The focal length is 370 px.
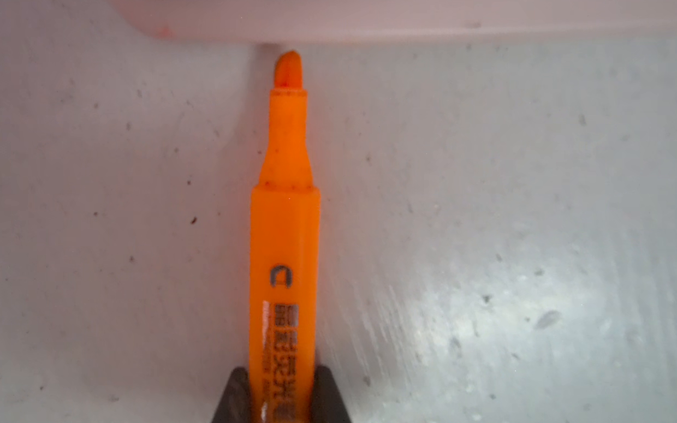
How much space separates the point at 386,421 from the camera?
10.5 centimetres

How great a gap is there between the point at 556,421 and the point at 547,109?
0.239 ft

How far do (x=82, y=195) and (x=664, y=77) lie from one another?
13.1 cm

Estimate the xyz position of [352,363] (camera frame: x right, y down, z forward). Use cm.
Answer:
(0.3, 3.6, 10.0)

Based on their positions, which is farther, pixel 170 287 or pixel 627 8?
pixel 170 287

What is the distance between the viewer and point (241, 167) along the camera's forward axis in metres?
0.084

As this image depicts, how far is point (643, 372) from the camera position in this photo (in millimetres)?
103

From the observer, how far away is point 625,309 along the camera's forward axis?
0.099m

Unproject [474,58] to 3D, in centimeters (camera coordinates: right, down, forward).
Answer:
(2.8, -3.0, 8.1)

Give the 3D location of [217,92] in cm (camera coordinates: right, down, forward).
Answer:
(-2.8, -2.6, 7.9)

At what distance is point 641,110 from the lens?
0.086m

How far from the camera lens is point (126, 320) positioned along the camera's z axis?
0.304ft

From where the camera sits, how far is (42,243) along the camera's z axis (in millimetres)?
85

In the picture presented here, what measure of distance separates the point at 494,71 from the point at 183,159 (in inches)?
2.80

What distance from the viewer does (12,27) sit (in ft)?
0.235

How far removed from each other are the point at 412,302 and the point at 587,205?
43mm

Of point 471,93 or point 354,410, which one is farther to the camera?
point 354,410

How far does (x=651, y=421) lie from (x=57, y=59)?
0.541 ft

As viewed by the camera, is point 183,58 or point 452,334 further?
point 452,334

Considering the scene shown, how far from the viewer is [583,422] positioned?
106 mm

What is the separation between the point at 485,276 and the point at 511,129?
0.032m
